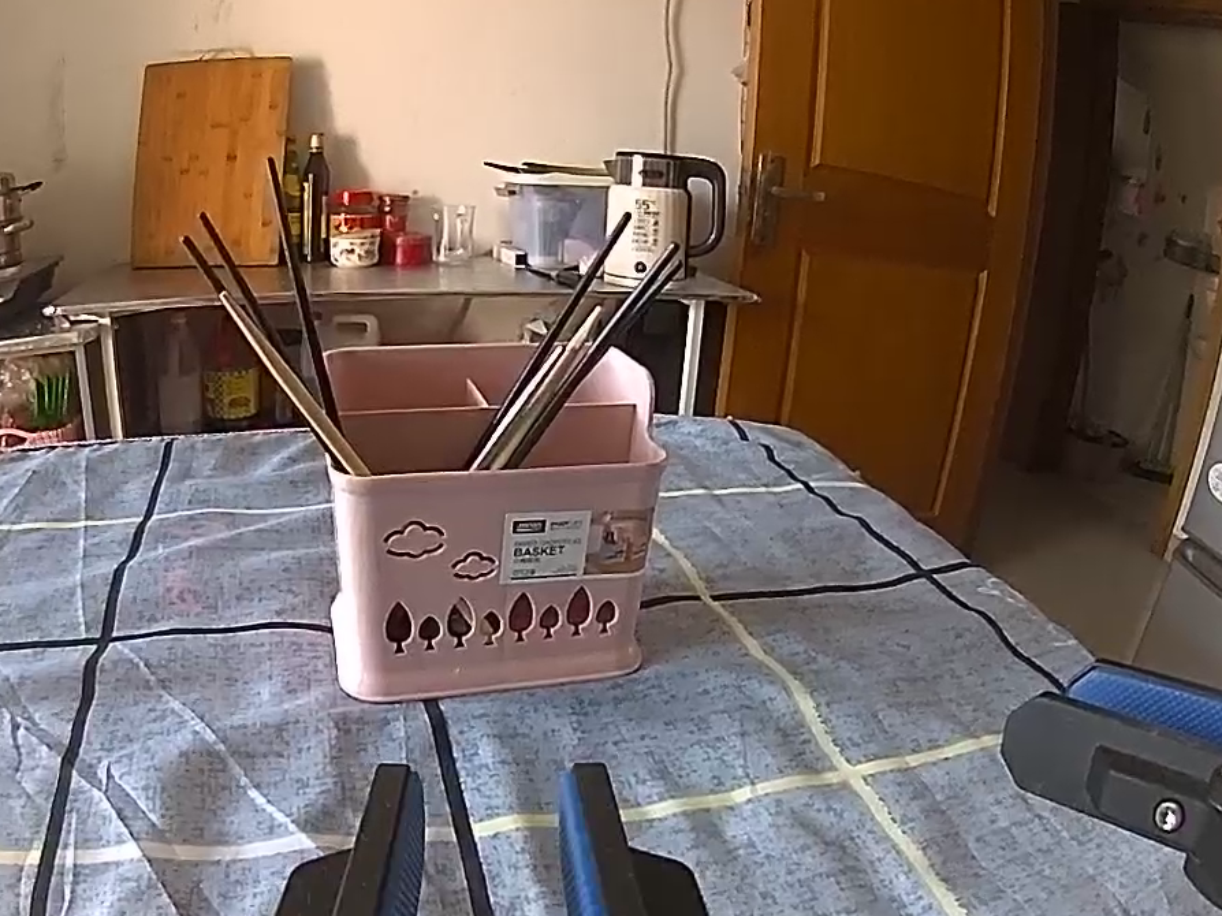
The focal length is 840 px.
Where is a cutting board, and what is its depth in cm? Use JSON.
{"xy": [216, 116], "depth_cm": 142.2}
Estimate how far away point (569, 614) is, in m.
0.390
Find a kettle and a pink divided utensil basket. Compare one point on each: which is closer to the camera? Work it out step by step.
Kettle: at (648, 192), depth ≈ 129.0 cm
Pink divided utensil basket: at (474, 580), depth ≈ 36.9 cm
Depths: 36.9 < 129.0
Closer: pink divided utensil basket
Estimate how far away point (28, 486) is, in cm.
57.6
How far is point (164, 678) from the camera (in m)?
0.378
